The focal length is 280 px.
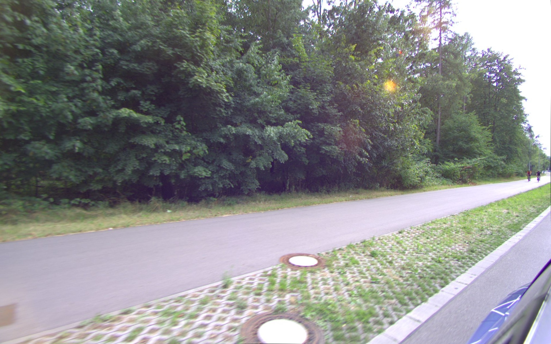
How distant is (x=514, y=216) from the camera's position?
9159 millimetres

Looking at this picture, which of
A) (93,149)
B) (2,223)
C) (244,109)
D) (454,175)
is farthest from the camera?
(454,175)

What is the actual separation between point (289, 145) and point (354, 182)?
6.88 m

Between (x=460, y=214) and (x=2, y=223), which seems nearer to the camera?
(x=2, y=223)

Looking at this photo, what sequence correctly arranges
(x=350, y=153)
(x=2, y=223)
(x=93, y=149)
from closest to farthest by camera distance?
(x=2, y=223) < (x=93, y=149) < (x=350, y=153)

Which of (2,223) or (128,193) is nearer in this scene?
(2,223)

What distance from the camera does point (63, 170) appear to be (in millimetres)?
7594

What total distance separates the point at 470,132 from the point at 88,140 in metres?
34.0

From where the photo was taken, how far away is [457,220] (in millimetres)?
8000

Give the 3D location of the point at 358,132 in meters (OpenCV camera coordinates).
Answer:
(4.09, -1.66, 13.47)

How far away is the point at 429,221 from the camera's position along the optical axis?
7845 mm

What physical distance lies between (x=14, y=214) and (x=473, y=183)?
3083 cm

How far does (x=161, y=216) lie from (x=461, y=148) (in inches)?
1335

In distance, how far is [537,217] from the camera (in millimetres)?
9131

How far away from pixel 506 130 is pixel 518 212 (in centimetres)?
4214

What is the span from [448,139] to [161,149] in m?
31.6

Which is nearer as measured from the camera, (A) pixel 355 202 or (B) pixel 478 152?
(A) pixel 355 202

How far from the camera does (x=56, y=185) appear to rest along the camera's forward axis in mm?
15765

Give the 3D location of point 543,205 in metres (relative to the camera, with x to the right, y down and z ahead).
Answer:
(11.31, 1.49, 11.87)

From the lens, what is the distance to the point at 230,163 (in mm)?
10189

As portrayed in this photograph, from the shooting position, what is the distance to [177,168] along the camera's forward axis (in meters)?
9.35

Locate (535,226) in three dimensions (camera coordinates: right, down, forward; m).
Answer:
(7.08, 1.49, 7.65)

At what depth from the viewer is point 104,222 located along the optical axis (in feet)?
22.0
